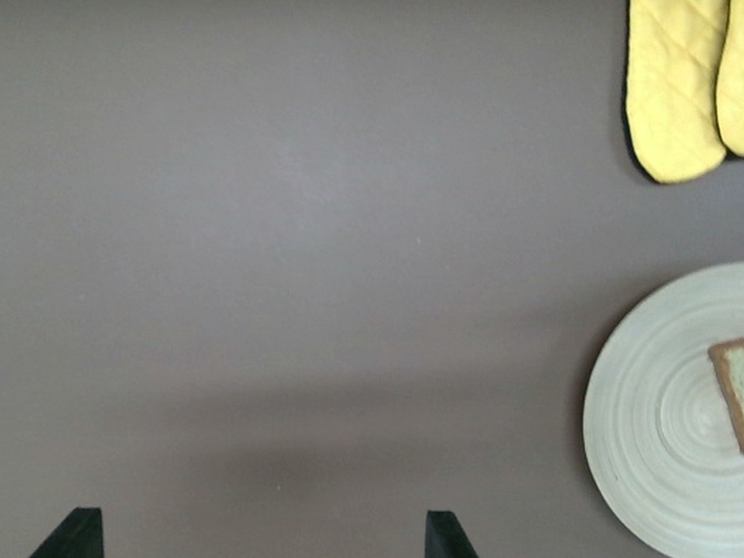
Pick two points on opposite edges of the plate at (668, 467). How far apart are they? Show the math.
Physical size ≈ 26.6 cm
Edge pixels: (665, 286), (665, 554)
Size in pixels = 554 - 286 = 268 px
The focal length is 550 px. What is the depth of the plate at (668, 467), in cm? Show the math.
Depth = focal length * physical size / size in pixels = 550 * 26.6 / 268 = 54.6 cm
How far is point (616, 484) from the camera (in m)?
0.533
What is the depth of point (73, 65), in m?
0.532
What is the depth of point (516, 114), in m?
0.527
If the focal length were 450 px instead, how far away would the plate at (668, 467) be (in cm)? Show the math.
Depth = focal length * physical size / size in pixels = 450 * 26.6 / 268 = 44.7 cm
